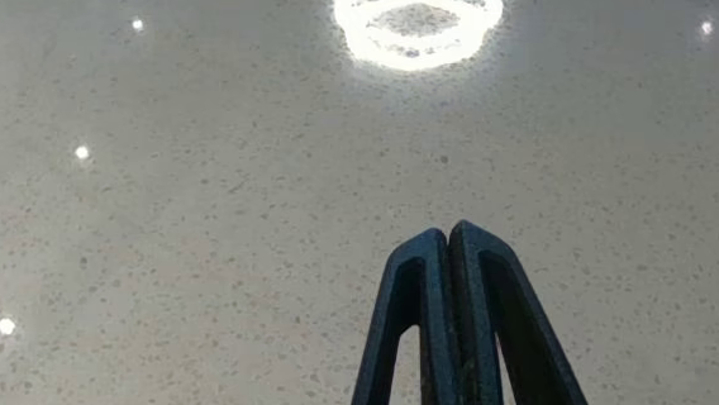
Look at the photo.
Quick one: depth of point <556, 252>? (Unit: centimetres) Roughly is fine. 41 centimetres
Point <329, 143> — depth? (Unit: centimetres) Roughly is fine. 48 centimetres
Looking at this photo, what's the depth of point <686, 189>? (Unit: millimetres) 444 millimetres
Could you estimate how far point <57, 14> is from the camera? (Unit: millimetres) 606 millimetres
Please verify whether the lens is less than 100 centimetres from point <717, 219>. yes
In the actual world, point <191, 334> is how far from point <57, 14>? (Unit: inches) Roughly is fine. 13 inches
